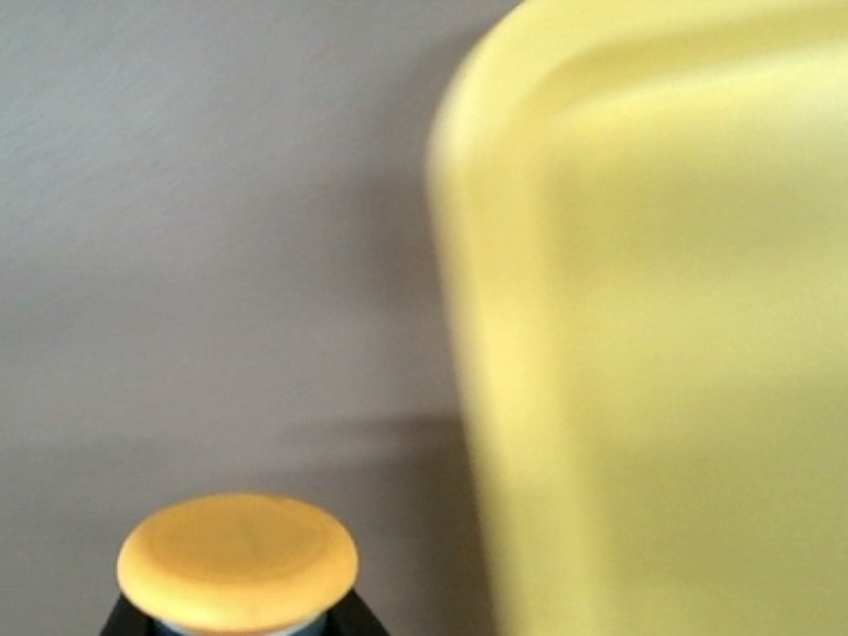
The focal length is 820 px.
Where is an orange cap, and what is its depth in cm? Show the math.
Pixel: (238, 565)
Endpoints: (116, 567), (357, 567)
Size in the image = 357 - 116 = 241 px
True size: about 3.9 cm
Distance from the camera = focal length * true size / size in the image = 820 * 3.9 / 241 = 13.3 cm
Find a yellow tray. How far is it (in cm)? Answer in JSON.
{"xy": [721, 399], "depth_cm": 19.9}
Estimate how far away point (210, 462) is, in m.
0.22
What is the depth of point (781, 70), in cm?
18.3
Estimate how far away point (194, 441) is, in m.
0.22
